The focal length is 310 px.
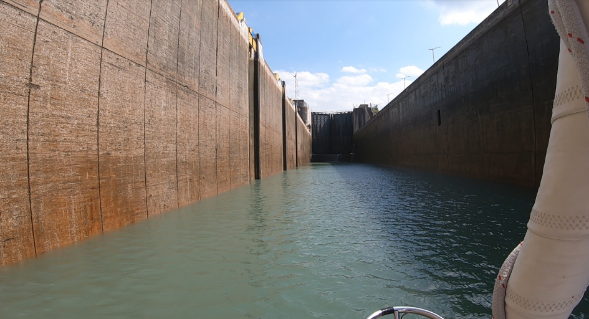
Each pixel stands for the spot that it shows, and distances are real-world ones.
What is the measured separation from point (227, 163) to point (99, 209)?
575 centimetres

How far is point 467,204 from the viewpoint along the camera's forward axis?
686cm

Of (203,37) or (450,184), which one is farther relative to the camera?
(450,184)

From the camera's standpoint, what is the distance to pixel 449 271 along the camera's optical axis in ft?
10.7

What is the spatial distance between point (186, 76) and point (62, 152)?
4067 mm

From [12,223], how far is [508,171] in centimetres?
1104

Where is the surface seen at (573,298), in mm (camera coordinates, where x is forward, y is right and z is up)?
(1330, 1194, -596)

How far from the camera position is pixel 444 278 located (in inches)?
122

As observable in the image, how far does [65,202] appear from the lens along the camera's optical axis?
12.9 ft

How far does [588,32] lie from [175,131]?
22.2 ft

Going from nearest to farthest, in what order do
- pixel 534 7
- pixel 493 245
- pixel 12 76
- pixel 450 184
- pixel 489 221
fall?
pixel 12 76 → pixel 493 245 → pixel 489 221 → pixel 534 7 → pixel 450 184

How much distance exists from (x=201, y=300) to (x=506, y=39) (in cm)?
1095

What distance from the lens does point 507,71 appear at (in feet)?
30.7

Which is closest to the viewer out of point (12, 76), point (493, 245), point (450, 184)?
point (12, 76)

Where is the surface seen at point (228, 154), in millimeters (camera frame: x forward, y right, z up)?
(10344, -2197, 176)

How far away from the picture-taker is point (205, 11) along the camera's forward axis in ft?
28.4

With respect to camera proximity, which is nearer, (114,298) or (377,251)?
(114,298)

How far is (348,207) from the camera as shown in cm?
715

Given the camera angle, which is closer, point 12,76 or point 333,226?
point 12,76

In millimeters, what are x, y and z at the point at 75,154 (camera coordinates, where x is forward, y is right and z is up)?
(4094, -2888, 70)

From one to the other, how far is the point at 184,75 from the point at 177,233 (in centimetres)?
418

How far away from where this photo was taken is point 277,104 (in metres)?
21.4

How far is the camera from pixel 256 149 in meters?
14.6
